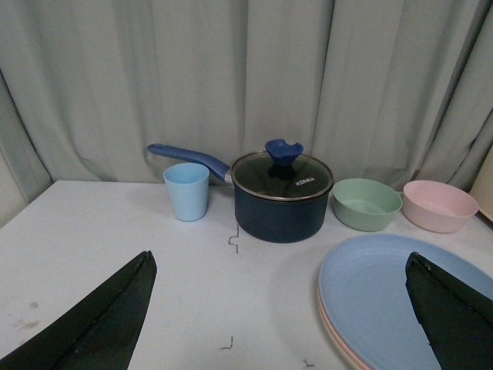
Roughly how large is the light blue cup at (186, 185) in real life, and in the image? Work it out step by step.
Physical span ≈ 10.2 cm
Endpoints: (186, 163), (186, 220)
Span in pixels = 220 - 163 = 57 px
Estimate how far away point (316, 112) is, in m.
0.54
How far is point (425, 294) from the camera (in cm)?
8.9
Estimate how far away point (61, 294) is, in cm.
40.4
